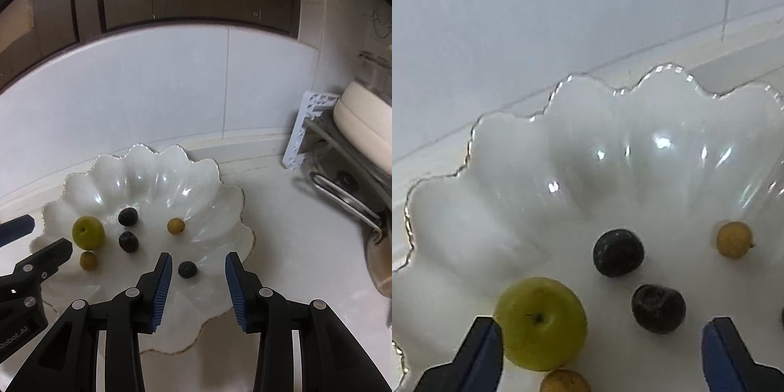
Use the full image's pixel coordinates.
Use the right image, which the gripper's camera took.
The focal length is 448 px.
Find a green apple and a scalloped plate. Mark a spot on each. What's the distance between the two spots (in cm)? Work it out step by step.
Green apple: at (540, 323), depth ≈ 20.7 cm
Scalloped plate: at (680, 170), depth ≈ 29.2 cm
Gap in the image plane ≈ 11.4 cm
Depth gap = 29.2 − 20.7 = 8.5 cm
Distance = √(gap in the image plane² + depth gap²) = √(11.4² + 8.5²) = 14.2 cm
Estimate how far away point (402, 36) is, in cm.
20.7
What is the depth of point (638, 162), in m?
0.295
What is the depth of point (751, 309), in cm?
24.8
